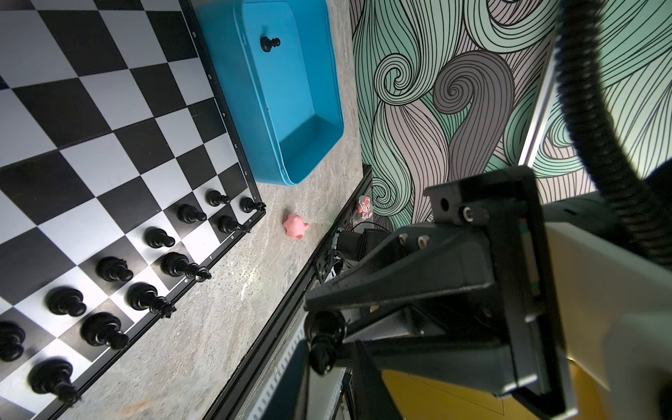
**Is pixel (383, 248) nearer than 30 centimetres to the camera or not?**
yes

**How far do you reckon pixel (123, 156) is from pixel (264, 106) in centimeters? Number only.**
12.7

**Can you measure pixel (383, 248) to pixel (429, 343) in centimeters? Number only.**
5.1

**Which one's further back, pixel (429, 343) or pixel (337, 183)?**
pixel (337, 183)

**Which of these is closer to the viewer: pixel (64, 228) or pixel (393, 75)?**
pixel (64, 228)

